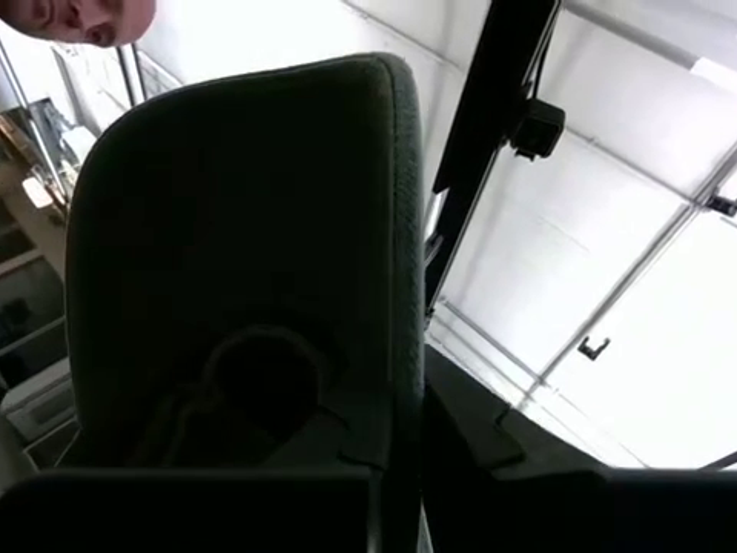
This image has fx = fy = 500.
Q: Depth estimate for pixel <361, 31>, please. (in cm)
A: 240
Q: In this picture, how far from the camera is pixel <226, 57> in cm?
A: 327
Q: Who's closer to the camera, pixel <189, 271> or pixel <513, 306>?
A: pixel <189, 271>
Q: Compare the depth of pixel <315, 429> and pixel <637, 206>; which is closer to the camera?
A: pixel <315, 429>
